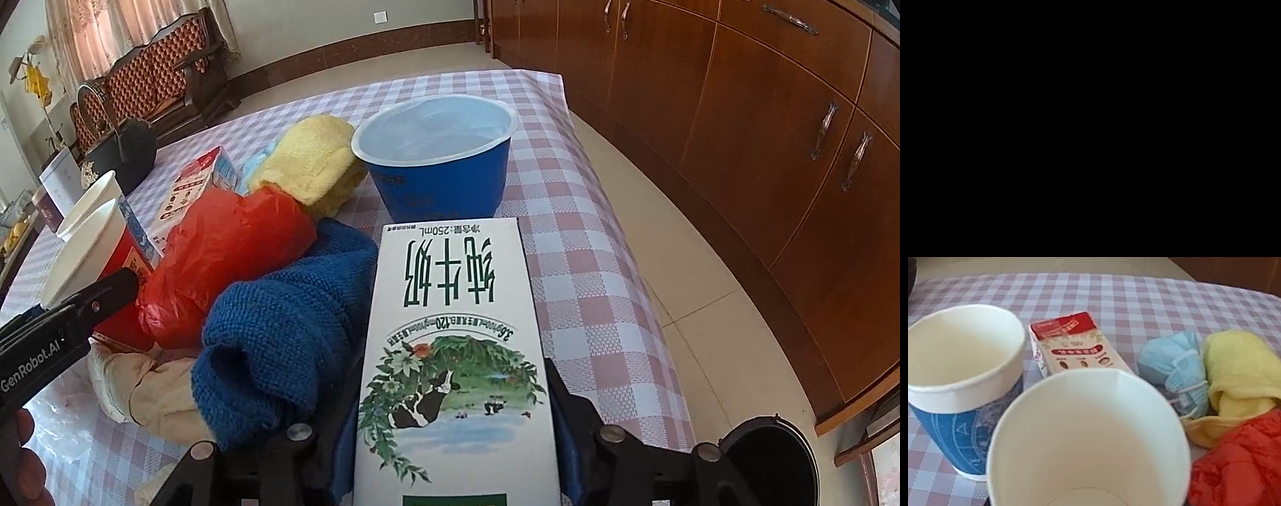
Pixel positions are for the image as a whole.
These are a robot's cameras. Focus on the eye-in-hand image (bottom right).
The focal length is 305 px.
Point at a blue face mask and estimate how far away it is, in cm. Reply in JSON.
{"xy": [1174, 368], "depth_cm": 20.7}
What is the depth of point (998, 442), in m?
0.096
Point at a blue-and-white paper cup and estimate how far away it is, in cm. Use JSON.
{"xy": [959, 384], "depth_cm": 11.1}
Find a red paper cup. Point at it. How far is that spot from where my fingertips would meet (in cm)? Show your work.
Where the fingertips would meet: at (1083, 483), depth ≈ 13.1 cm
Red paper cup: at (1089, 463), depth ≈ 13.0 cm
Forward = object depth - fingertip depth = 13.0 - 13.1 = -0.1 cm
Right of the fingertips ≈ 0.2 cm
Down from the fingertips ≈ -0.9 cm
Total distance = sqrt(forward^2 + right^2 + down^2) = sqrt((-0.1)^2 + 0.2^2 + (-0.9)^2) = 0.9 cm
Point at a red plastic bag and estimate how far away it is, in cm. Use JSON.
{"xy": [1258, 468], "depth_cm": 11.6}
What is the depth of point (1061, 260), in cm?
171.0
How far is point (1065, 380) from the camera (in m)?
0.114
